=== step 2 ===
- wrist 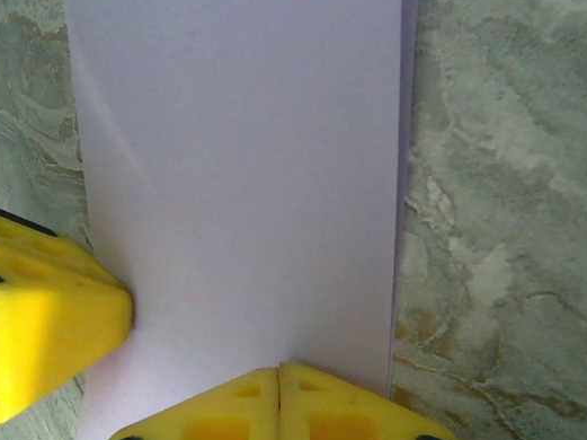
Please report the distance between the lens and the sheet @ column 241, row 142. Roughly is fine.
The depth of the sheet @ column 241, row 142 is 9 centimeters.

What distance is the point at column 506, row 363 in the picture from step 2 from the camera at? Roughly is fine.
The point at column 506, row 363 in the picture from step 2 lies at roughly 7 centimeters from the camera.

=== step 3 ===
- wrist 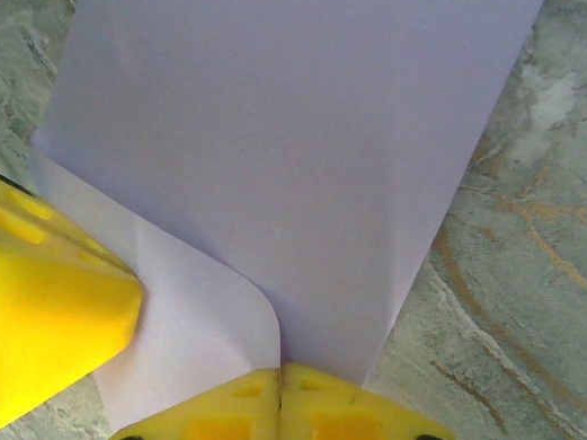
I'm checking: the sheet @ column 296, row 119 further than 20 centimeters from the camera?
nope

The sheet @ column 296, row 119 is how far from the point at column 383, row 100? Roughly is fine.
The distance of the point at column 383, row 100 from the sheet @ column 296, row 119 is about 2 centimeters.

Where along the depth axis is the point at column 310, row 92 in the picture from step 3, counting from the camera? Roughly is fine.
From the lens, the point at column 310, row 92 in the picture from step 3 is about 9 centimeters away.

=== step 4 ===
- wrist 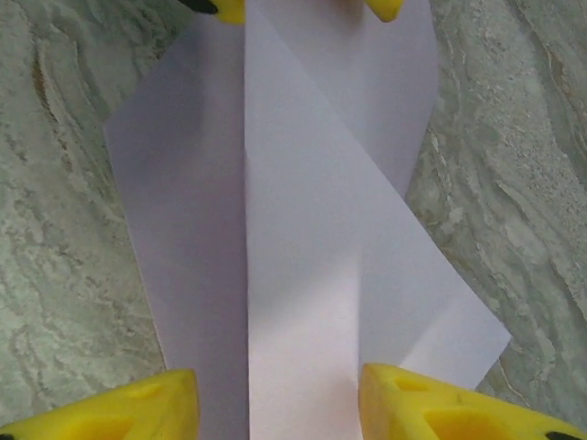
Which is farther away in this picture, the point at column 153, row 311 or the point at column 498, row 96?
Of the pair the point at column 153, row 311 and the point at column 498, row 96, the one farther out is the point at column 498, row 96.

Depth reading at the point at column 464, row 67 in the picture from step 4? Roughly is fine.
The point at column 464, row 67 in the picture from step 4 is at a depth of 21 centimeters.

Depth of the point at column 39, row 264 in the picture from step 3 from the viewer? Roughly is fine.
The range from the camera to the point at column 39, row 264 in the picture from step 3 is 7 centimeters.

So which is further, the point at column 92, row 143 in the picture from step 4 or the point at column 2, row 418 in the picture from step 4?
Seen from the camera, of the point at column 92, row 143 in the picture from step 4 and the point at column 2, row 418 in the picture from step 4 the further one is the point at column 92, row 143 in the picture from step 4.

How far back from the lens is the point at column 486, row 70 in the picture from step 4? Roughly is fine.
The estimated depth of the point at column 486, row 70 in the picture from step 4 from the camera is 22 centimeters.

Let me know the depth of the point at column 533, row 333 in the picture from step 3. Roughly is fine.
The depth of the point at column 533, row 333 in the picture from step 3 is 8 centimeters.

